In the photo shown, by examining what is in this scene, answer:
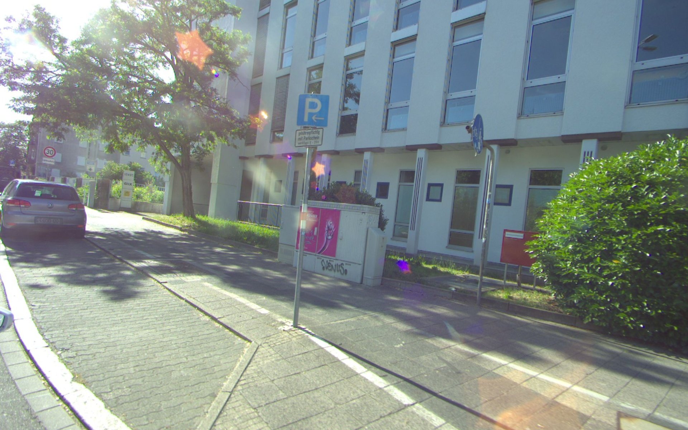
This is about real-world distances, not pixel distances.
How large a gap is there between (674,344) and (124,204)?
27.0m

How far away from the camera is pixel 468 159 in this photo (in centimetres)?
1214

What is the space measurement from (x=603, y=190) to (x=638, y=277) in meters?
1.36

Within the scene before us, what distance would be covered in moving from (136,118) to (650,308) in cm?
1792

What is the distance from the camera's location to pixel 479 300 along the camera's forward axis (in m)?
6.47

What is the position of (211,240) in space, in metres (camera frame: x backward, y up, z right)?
(-12.41, -0.55, -4.71)

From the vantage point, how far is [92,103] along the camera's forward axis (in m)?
13.0

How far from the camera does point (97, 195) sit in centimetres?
2381

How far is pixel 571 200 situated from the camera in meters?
6.87

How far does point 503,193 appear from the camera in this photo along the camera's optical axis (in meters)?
11.3

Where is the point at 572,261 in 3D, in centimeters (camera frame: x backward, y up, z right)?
(-604, -61, 388)

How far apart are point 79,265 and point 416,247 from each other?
9.24 metres

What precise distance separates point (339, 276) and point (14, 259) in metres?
6.44

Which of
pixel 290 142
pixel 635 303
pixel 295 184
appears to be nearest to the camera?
pixel 635 303

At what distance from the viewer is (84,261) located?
738 cm

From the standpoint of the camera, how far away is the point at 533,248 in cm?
733

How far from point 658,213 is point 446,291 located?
11.2 feet

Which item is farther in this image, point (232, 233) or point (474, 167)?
point (232, 233)

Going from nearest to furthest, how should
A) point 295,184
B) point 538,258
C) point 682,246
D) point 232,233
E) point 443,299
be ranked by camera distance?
point 682,246
point 443,299
point 538,258
point 232,233
point 295,184

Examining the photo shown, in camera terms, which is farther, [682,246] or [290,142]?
[290,142]

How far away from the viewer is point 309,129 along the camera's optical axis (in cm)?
447

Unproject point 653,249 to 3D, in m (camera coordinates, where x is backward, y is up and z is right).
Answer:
(-5.06, -0.34, 4.41)

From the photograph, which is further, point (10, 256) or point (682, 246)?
point (10, 256)
